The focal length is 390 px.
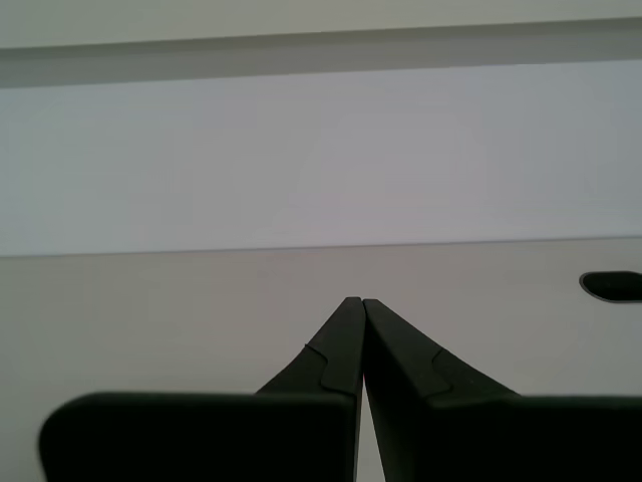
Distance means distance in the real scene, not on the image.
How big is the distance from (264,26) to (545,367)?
1.461ft

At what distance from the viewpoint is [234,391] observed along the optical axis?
372mm

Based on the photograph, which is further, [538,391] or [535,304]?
[535,304]

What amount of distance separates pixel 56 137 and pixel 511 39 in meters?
0.564

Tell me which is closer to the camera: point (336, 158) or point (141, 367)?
point (141, 367)

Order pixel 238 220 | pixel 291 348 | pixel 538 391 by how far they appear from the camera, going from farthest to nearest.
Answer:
pixel 238 220 → pixel 291 348 → pixel 538 391

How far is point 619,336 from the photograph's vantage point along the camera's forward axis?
404 mm

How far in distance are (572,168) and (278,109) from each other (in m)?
0.382

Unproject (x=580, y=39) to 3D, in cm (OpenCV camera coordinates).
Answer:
(28.1, -22.6, 42.6)

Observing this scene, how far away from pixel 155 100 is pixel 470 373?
50.6cm

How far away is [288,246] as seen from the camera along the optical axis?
56.3cm

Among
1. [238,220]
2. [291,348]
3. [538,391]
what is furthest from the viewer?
[238,220]

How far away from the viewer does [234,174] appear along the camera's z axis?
0.512 m

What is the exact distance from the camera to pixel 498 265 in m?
0.515

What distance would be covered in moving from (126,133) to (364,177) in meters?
0.309

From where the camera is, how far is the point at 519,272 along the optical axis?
0.500 meters

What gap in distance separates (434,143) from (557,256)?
0.233 metres

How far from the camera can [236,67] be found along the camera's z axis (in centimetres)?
45.0

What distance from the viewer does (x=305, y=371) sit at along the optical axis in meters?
0.064

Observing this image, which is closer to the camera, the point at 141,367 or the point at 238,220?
the point at 141,367

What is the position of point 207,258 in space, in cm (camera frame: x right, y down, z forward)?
(-17.4, 2.2, 56.2)

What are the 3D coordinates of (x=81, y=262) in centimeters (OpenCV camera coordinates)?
(-36.3, 2.9, 56.9)

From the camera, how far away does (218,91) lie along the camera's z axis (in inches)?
18.24
